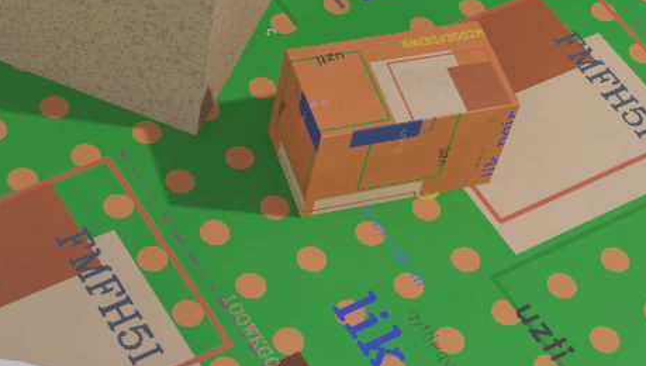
### Compute the depth of the box at pixel 390,117 in camera coordinates. Answer in cm.
88.5

### Tell me the distance from the viewpoint to the spot at pixel 396,158. Answer in cm.
91.0

### For this image, determine the depth of the spot at pixel 241,152. Answer in cm.
95.1

### What distance separates the spot at pixel 321,185 from the camera? Answer in cm.
90.7

### distance camera the spot at pixel 134,10
Answer in cm.
88.9

### Say the depth of the spot at pixel 619,240. Answer in cm.
95.6

### Please estimate how far the spot at pixel 134,10 lies from the box at pixel 390,117. Answer in cm.
15.8

### How far is the spot at pixel 320,51 from me, looking through this camera? Answer in cm.
90.7

